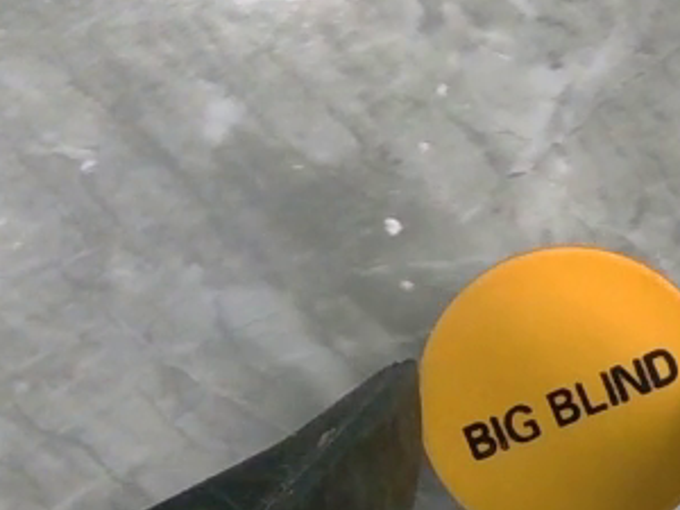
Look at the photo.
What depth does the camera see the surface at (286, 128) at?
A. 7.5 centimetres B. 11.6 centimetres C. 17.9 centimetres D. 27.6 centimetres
C
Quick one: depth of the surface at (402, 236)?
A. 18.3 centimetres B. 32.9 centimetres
A
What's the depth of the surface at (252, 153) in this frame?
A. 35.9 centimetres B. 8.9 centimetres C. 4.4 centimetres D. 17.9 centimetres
D
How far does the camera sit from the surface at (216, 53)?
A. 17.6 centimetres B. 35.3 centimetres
A
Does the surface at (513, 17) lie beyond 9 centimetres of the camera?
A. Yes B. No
A
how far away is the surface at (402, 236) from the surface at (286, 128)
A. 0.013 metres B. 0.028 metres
B
